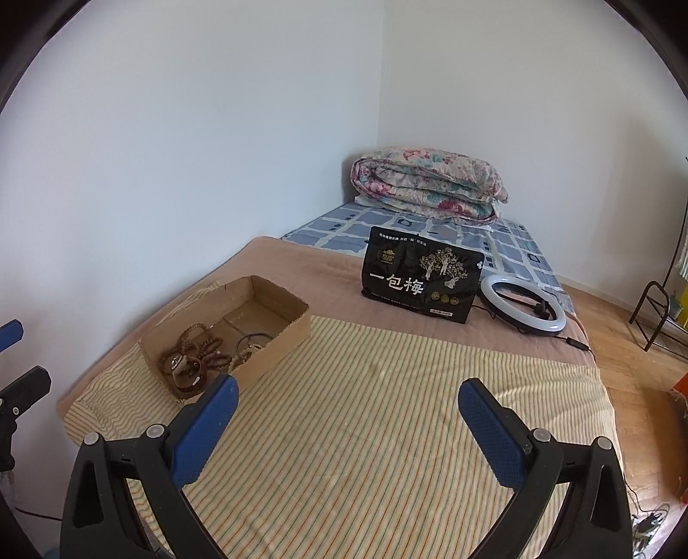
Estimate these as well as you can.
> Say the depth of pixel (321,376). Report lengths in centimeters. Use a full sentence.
Looking through the camera, pixel (321,376) is about 38.4 cm away.
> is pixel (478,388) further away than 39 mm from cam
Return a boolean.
true
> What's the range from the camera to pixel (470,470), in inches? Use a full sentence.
The range from the camera to pixel (470,470) is 10.1 in.
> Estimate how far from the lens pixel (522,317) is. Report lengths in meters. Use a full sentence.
Relative to the camera, pixel (522,317) sits at a depth of 0.469 m.
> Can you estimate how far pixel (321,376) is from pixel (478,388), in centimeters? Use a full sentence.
The vector from pixel (478,388) to pixel (321,376) has a length of 31.6 cm.
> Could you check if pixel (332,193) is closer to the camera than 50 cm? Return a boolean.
false
